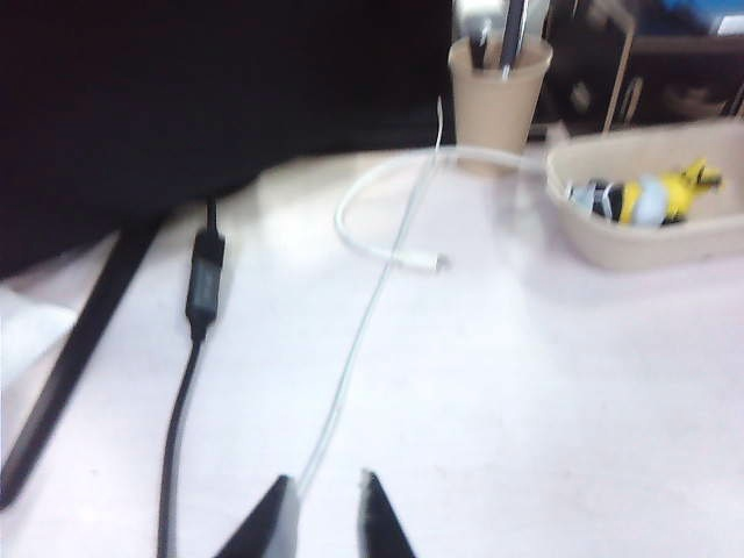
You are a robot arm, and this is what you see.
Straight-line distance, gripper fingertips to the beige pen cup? roughly 34.8cm
